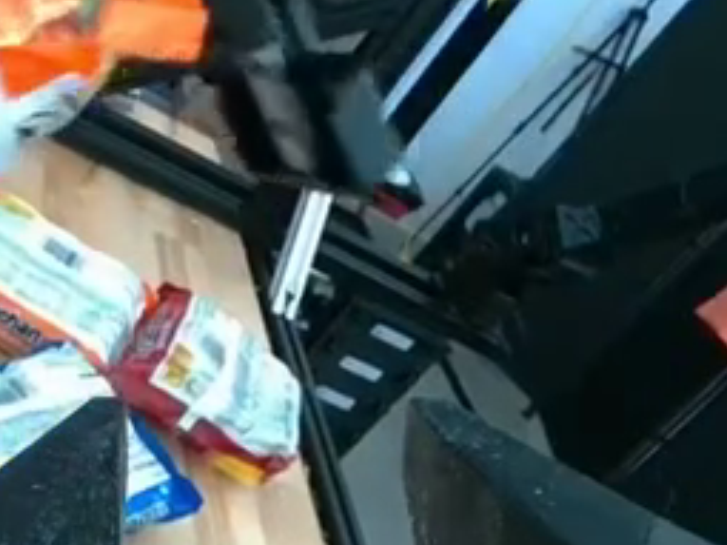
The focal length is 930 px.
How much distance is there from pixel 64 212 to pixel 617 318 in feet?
8.614

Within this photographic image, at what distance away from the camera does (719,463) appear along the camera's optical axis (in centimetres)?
263.3

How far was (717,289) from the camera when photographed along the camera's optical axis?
2.752 metres

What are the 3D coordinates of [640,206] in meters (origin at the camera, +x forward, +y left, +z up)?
(0.803, -0.216, 0.053)

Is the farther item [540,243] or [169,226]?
[540,243]

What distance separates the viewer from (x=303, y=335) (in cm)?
87.8

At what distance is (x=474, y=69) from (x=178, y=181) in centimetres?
270.3

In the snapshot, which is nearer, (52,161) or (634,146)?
(52,161)

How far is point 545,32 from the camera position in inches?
131.60

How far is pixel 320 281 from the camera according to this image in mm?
855

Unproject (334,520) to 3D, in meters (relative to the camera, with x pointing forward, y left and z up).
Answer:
(0.560, 0.019, -0.148)

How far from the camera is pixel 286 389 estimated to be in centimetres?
57.5

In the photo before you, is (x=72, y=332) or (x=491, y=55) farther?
(x=491, y=55)

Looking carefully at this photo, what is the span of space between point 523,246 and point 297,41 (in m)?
0.670

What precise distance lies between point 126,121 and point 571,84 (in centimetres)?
291.1

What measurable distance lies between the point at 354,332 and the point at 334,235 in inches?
3.65

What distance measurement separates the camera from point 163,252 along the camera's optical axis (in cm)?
68.7

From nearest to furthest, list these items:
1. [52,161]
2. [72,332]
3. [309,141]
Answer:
[309,141], [72,332], [52,161]

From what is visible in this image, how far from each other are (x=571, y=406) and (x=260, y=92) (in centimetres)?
299.2

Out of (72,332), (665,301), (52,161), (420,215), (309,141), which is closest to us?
(309,141)

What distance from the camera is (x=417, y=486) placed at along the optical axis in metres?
0.104

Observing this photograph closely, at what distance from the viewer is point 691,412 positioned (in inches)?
107.02

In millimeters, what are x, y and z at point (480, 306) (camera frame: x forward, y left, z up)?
(927, -106, -33)
